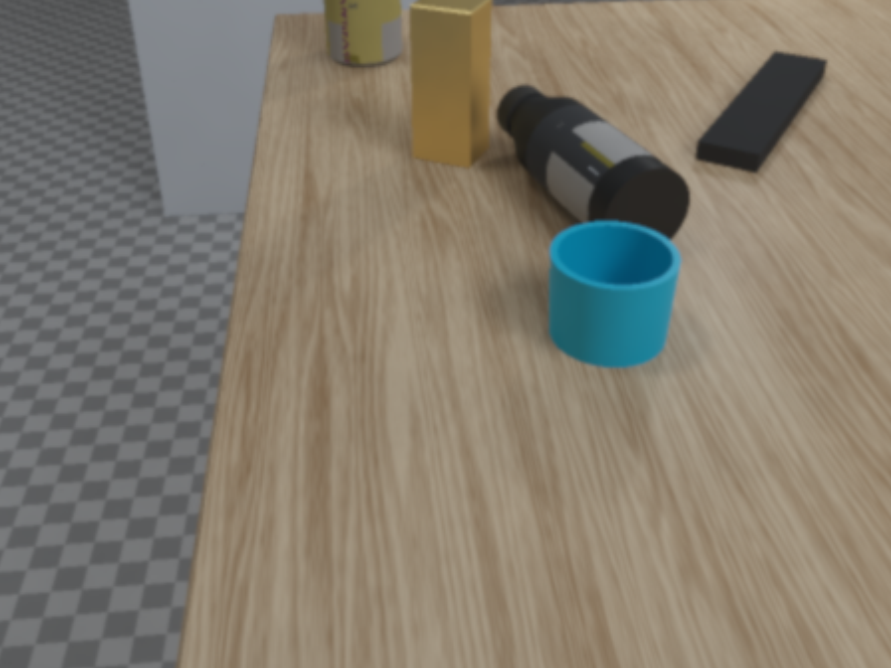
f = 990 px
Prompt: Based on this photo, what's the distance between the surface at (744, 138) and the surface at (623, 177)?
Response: Approximately 14.2 centimeters.

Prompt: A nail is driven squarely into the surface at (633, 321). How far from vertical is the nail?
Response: Approximately 88 degrees.

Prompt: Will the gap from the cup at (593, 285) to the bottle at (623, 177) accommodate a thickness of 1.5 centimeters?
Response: Yes.

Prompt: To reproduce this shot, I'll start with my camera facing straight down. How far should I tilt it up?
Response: Approximately 54 degrees.

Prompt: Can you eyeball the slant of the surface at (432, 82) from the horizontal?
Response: Approximately 90 degrees.

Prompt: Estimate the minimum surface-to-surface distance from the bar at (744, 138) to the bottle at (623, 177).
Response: Approximately 6.1 centimeters.

